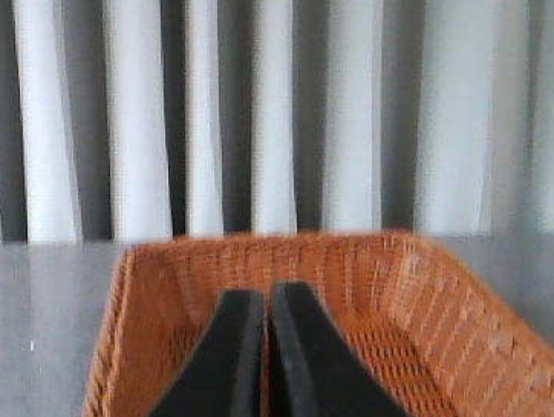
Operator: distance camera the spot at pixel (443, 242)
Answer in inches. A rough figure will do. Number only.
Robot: 31
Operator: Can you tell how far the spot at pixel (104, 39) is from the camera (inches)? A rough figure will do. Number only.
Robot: 30
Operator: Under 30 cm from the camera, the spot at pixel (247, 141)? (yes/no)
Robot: no
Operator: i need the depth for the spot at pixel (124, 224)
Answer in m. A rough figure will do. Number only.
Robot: 0.81
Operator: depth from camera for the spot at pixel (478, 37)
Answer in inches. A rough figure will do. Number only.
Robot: 29
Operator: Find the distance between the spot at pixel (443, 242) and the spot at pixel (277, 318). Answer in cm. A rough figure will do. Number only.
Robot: 72
